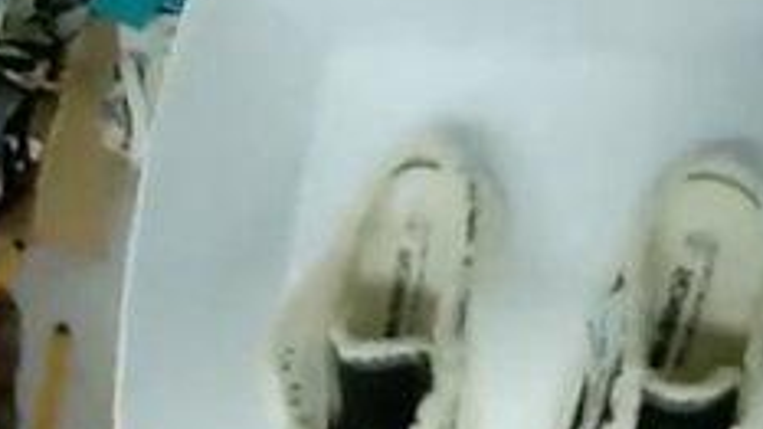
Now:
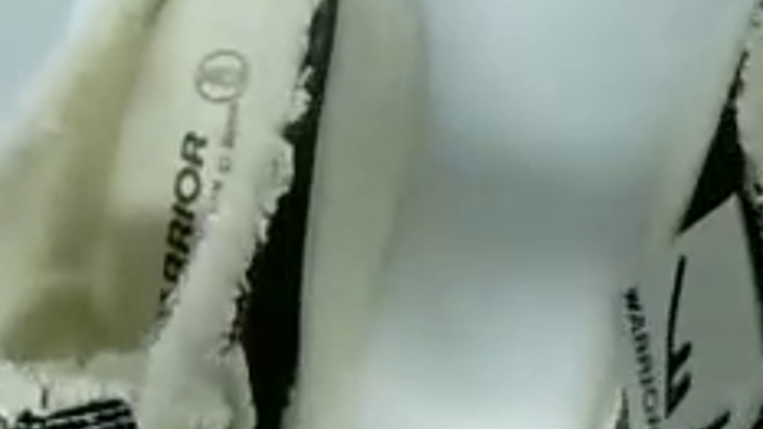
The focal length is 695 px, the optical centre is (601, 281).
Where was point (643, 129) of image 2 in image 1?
[606, 248]
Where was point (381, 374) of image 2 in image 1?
[490, 355]
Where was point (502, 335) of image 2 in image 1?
[544, 338]
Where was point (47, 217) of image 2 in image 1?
[335, 283]
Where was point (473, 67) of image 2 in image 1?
[531, 219]
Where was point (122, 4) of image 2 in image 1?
[364, 184]
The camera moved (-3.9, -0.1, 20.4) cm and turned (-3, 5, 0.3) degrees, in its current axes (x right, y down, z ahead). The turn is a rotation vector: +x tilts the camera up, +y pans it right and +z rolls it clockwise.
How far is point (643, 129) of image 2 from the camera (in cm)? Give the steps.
Match in image 1: (606, 248)
Lens distortion: small
With the camera's turn undone = (606, 248) rotated by (3, -5, -0.3) degrees = (545, 211)
Disparity in x = 545 − 643 = -98 px
Pixels from centre = 545 − 601 = -56 px
Depth = (focal length × move right − pixels from centre × move ahead) / disparity = (695 × (-3.9) − (-56) × 20.4) / (-98) = (-2710.5 − (-1142.4)) / (-98) = -1568.1 / (-98) = 16.0 cm
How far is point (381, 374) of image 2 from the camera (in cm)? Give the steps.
Match in image 1: (490, 355)
Lens distortion: too large to triangulate
Depth ≈ 15.6 cm
